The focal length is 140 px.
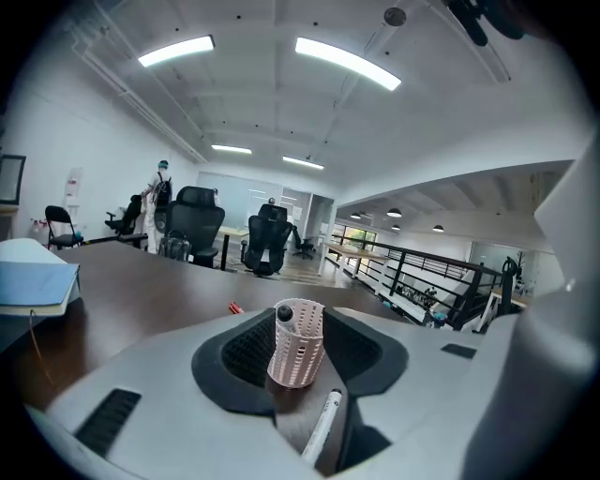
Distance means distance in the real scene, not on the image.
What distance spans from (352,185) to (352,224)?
2047mm

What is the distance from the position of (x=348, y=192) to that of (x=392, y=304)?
3931 mm

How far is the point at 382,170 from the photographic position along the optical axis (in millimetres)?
3078

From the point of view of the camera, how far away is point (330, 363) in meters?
0.192

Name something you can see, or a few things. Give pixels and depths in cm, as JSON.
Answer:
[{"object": "holder", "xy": [298, 342], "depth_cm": 13.6}]

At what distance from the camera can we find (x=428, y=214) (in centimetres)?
484.3

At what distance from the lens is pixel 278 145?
435.8 centimetres

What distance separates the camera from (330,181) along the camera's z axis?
17.163ft

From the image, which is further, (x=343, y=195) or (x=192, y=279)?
(x=343, y=195)

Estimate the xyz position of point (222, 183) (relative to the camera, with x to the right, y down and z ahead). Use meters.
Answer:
(-2.816, -2.030, 4.523)

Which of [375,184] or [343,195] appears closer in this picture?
[375,184]

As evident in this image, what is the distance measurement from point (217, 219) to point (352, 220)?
5897 mm

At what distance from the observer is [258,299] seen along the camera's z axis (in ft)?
1.185

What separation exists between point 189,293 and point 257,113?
451.9cm

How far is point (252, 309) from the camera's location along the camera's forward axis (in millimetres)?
308

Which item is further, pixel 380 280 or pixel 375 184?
pixel 375 184

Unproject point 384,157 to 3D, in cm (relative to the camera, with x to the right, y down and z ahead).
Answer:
(213.7, -208.8, 301.5)

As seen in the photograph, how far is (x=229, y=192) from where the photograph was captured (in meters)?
4.592
